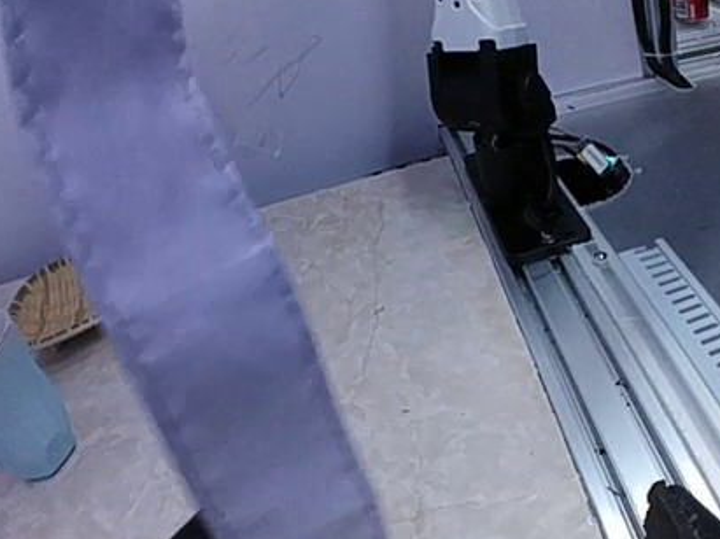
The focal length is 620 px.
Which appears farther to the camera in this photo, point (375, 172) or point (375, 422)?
point (375, 172)

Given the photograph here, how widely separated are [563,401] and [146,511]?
0.27 m

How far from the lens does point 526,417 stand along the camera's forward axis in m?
0.34

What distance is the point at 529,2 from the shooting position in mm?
644

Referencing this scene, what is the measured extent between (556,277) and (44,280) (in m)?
0.53

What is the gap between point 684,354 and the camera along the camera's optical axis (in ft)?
1.10

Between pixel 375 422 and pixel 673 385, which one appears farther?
pixel 375 422

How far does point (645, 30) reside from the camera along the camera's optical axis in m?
0.65

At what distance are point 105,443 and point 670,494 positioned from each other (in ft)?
1.42

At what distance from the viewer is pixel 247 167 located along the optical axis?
2.457 ft

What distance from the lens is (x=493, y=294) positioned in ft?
1.46

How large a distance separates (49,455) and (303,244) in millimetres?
304

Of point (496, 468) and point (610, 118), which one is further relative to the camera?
point (610, 118)

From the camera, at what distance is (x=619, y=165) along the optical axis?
52.9cm

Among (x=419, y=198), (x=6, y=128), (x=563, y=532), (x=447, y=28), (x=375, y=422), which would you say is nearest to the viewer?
(x=563, y=532)

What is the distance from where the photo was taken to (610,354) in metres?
0.36

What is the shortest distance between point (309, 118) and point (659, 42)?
17.16 inches

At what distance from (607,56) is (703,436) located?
1.768 feet

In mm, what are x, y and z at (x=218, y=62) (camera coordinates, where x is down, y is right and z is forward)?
(-235, -168, 675)

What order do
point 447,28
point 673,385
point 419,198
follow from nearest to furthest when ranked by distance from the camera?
point 673,385, point 447,28, point 419,198

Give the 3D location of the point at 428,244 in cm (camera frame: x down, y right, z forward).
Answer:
(-2.2, 5.8, 52.8)

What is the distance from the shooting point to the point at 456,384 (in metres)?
0.39

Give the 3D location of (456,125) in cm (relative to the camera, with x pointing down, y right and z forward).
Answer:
(-11.4, 7.5, 47.4)
